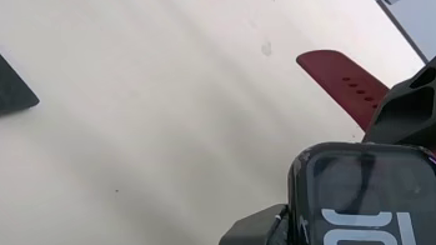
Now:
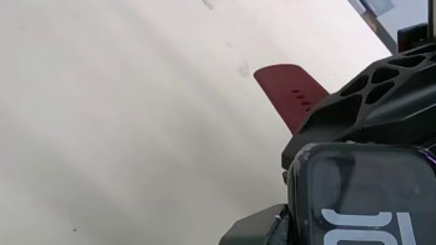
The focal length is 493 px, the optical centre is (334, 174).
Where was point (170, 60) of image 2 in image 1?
[197, 38]
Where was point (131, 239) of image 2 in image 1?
[164, 208]
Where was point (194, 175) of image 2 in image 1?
[221, 150]
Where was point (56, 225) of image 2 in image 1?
[95, 191]
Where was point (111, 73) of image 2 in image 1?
[143, 47]
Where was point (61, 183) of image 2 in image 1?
[99, 151]
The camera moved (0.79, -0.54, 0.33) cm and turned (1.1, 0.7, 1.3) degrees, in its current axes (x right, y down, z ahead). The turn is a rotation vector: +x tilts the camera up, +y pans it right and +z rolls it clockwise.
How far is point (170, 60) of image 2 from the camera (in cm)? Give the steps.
Match in image 1: (197, 38)
Lens distortion: small
With the camera's turn undone = (197, 38) rotated by (-1.1, -0.7, -1.3) degrees = (188, 51)
Shift in x = 188 - 170 = 18 px
Pixels from centre = 188 - 334 = -146 px
Depth = (focal length * move right - pixels from centre * move ahead) / shift = (493 * 0.79 - (-146) * 0.33) / 18 = (389.47 - (-48.18)) / 18 = 437.65 / 18 = 24.3 cm
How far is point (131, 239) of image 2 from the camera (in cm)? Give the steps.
Match in image 1: (164, 208)
Lens distortion: small
With the camera's turn undone = (164, 208) rotated by (-1.1, -0.7, -1.3) degrees = (158, 222)
Shift in x = 158 - 131 = 27 px
Pixels from centre = 158 - 334 = -176 px
Depth = (focal length * move right - pixels from centre * move ahead) / shift = (493 * 0.79 - (-176) * 0.33) / 27 = (389.47 - (-58.08)) / 27 = 447.55 / 27 = 16.6 cm
